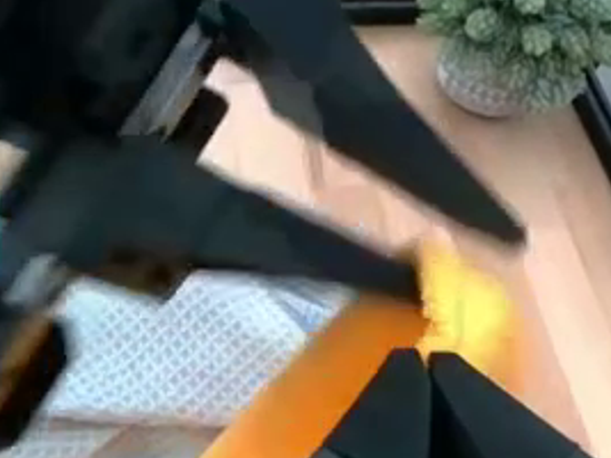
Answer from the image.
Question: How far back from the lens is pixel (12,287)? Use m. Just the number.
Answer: 0.149

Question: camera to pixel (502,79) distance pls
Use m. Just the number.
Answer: 0.534

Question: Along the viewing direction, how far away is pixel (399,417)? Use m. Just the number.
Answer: 0.080

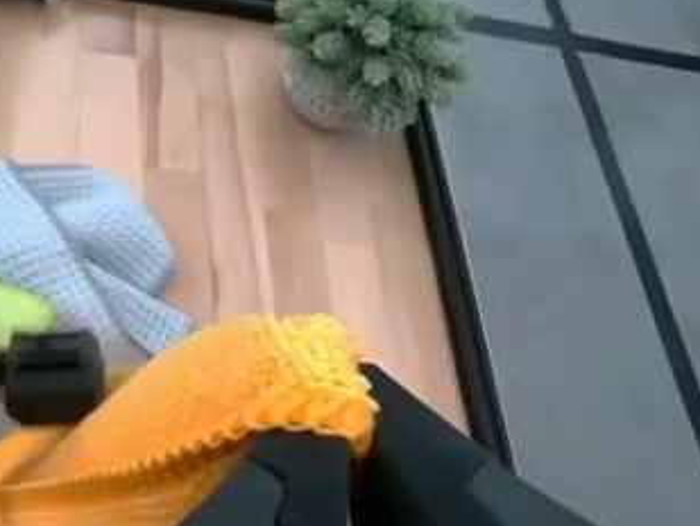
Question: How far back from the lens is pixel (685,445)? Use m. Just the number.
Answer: 1.822

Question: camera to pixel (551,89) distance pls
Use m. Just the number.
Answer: 2.205

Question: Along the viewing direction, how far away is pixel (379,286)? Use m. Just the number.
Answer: 0.588

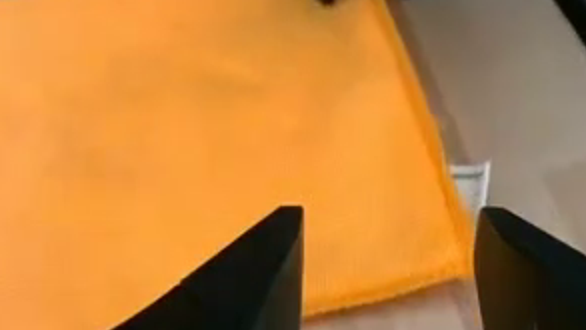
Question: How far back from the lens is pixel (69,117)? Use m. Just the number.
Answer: 0.254

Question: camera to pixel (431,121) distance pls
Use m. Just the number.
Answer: 0.240

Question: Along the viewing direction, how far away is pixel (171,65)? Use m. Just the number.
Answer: 0.269

